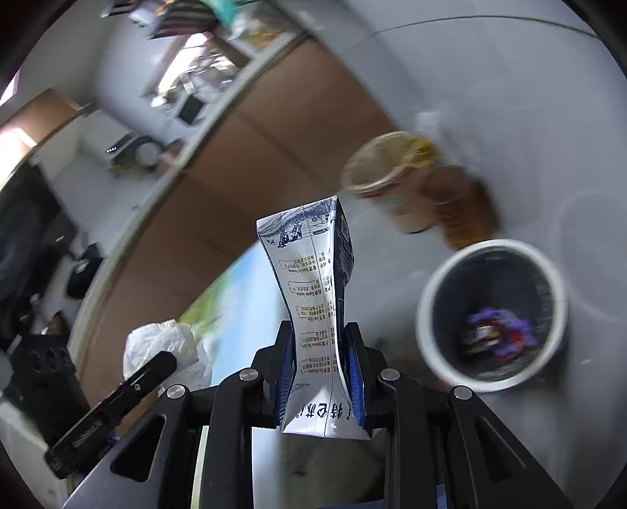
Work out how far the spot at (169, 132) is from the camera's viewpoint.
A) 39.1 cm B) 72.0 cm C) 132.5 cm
C

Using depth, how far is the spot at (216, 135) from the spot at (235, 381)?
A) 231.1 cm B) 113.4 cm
B

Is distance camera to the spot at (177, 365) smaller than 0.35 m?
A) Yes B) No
A

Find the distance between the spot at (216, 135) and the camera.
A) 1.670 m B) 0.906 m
B

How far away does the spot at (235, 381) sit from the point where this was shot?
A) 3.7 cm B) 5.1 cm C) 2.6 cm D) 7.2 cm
D

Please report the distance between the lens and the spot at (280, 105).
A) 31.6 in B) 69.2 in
A

